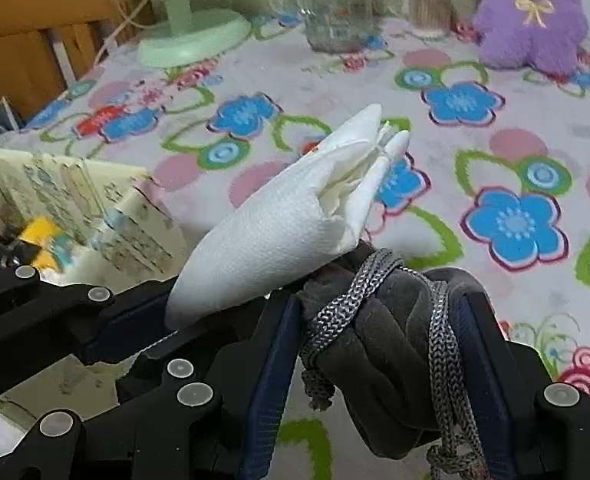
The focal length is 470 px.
farther one between the surface at x=211, y=103 and the wooden chair located at x=12, y=36 ... the wooden chair located at x=12, y=36
spatial distance the wooden chair located at x=12, y=36 to the surface at x=332, y=361 ... 43.1 inches
front-most of the surface at x=519, y=228, the surface at x=249, y=33 ... the surface at x=519, y=228
the surface at x=103, y=316 or the surface at x=582, y=170 in front ... the surface at x=103, y=316
camera range to the surface at x=382, y=316 ... 4.7 inches
